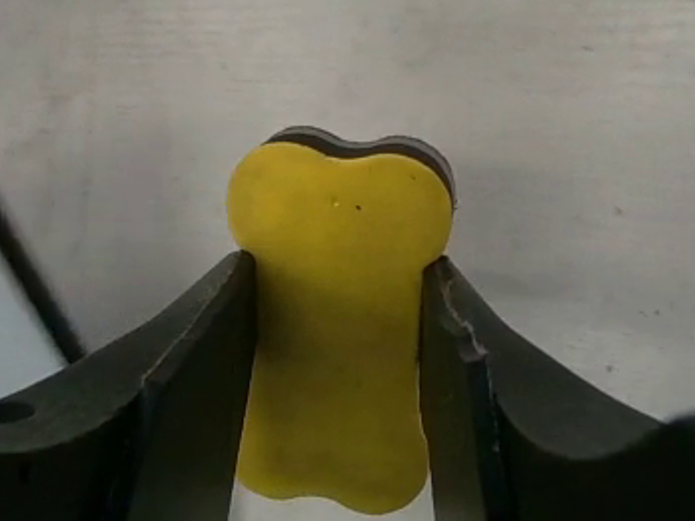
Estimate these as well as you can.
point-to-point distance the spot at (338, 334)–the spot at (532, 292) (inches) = 3.8
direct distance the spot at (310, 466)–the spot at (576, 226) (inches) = 4.1
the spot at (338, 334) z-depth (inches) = 5.7
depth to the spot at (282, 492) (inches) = 6.2
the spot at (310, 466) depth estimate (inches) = 6.1
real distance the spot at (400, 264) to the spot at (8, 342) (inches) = 9.6
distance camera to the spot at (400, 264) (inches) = 5.4
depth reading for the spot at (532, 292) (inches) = 8.8
